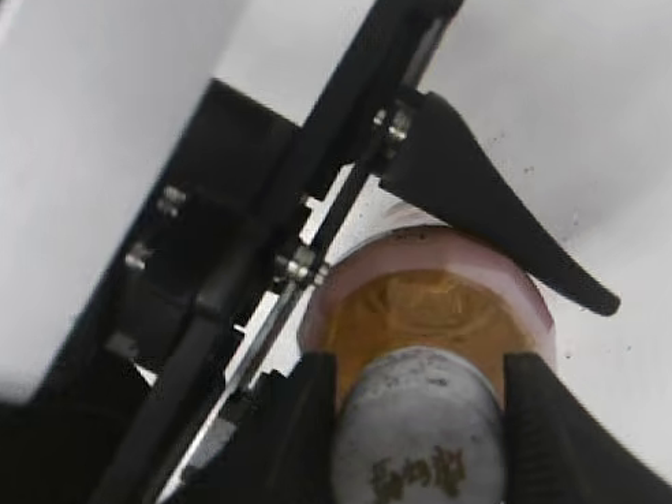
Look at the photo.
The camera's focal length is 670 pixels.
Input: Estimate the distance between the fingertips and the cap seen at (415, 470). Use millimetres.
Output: 21 millimeters
